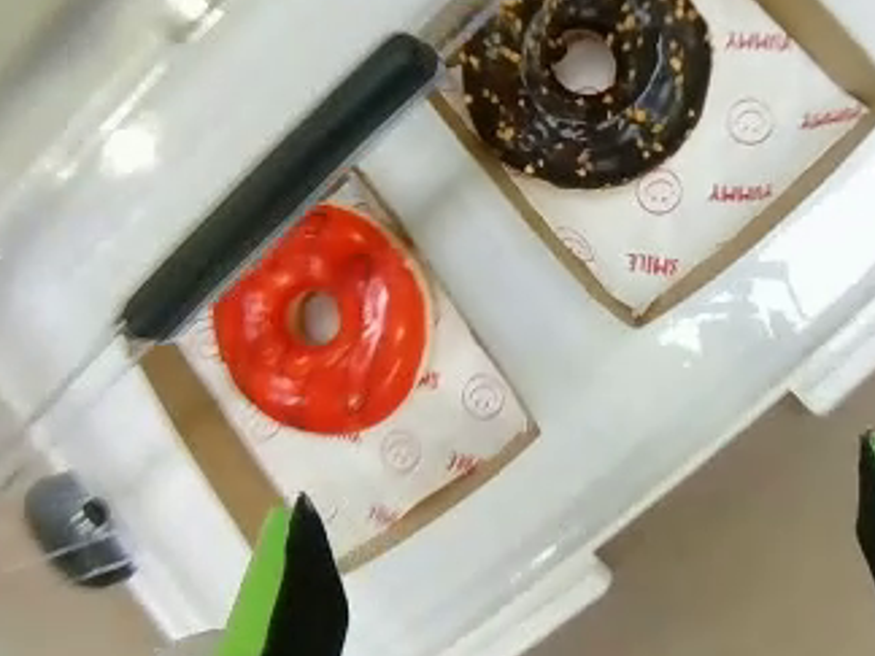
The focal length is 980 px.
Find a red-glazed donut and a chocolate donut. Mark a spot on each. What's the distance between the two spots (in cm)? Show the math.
Red-glazed donut: pixel (341, 387), depth ≈ 35.1 cm
Chocolate donut: pixel (557, 133), depth ≈ 36.4 cm
Difference in the image plane ≈ 12.2 cm
Depth difference = 36.4 - 35.1 = 1.3 cm
Straight-line distance = √(difference in the image plane² + depth difference²) = √(12.2² + 1.3²) = 12.3 cm
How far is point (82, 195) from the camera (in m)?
0.40
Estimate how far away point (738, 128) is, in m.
0.37
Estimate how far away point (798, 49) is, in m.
0.37
